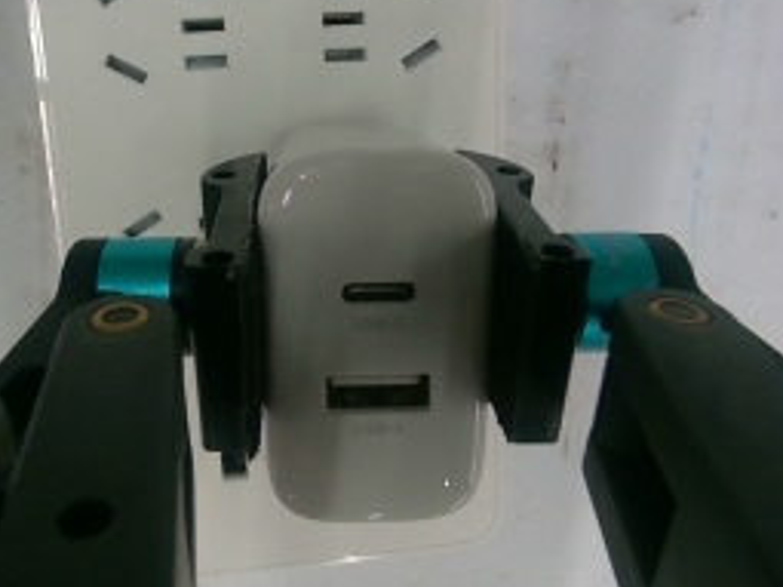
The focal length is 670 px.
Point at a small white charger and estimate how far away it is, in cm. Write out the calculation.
Location: (376, 207)
Edge pixels: (271, 324), (486, 324)
Span in pixels = 486 − 271 = 215 px
True span ≈ 3.1 cm
Distance from the camera = focal length × true span / span in pixels = 670 × 3.1 / 215 = 9.7 cm
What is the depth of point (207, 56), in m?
0.120
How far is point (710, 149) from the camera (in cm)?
16.5
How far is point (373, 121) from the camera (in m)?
0.125
